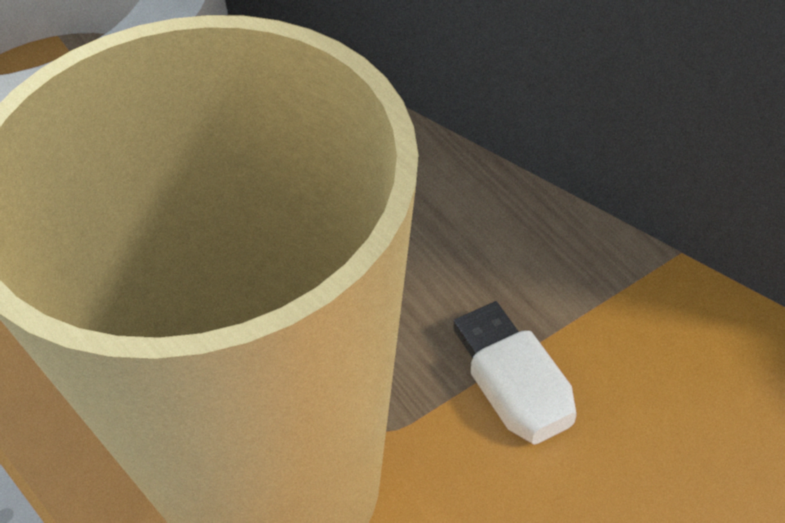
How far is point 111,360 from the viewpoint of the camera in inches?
4.87

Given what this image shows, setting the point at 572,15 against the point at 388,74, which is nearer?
the point at 572,15

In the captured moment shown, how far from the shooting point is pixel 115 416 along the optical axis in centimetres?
14.1

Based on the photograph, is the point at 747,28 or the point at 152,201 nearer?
the point at 152,201

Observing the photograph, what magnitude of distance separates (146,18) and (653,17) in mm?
121

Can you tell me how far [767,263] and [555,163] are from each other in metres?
0.06

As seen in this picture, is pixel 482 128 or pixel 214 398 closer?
pixel 214 398

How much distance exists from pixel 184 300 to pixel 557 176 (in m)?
0.12

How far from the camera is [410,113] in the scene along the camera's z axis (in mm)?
293

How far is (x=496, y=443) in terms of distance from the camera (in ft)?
0.74

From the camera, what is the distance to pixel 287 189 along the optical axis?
0.18 meters

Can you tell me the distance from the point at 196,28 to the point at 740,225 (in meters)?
0.14

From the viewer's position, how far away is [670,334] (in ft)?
0.80

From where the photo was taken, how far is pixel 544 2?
233 millimetres

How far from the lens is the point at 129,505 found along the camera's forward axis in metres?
0.22

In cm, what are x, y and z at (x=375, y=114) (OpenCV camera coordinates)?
(-0.3, -2.2, 15.3)

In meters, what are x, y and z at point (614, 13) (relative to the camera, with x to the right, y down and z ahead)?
(0.049, -0.055, 0.222)
